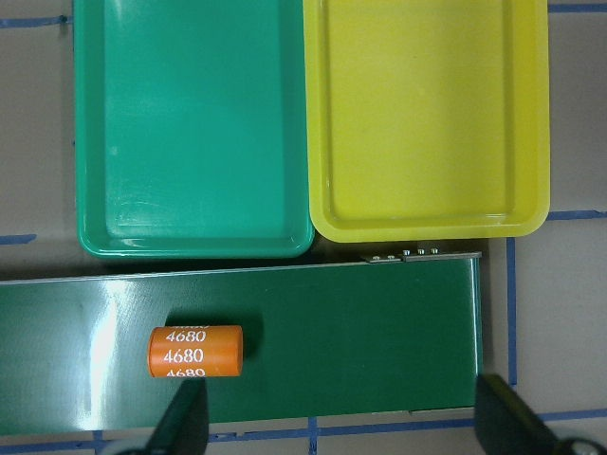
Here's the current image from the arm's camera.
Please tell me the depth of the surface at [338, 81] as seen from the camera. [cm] 49.5cm
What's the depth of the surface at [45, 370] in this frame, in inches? 16.9in
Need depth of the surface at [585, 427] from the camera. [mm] 528mm
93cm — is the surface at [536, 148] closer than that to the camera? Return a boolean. true
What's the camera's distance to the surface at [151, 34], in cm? 48.5cm
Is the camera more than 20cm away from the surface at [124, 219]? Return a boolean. true
